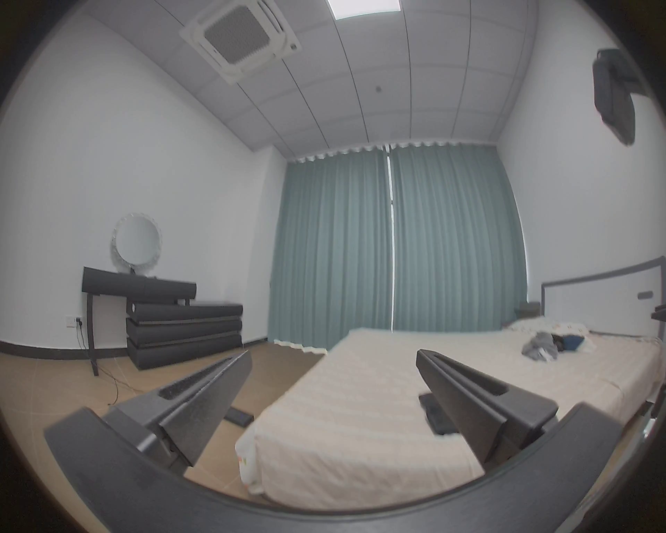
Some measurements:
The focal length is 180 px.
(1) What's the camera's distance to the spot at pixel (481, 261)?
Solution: Around 1.674 m.
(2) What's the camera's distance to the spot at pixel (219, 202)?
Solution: Around 2.025 m.
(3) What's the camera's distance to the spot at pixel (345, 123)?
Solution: Around 1.944 m.
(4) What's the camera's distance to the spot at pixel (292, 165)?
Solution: Around 2.787 m.
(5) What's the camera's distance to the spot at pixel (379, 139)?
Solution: Around 2.185 m.
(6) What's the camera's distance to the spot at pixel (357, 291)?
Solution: Around 2.102 m.
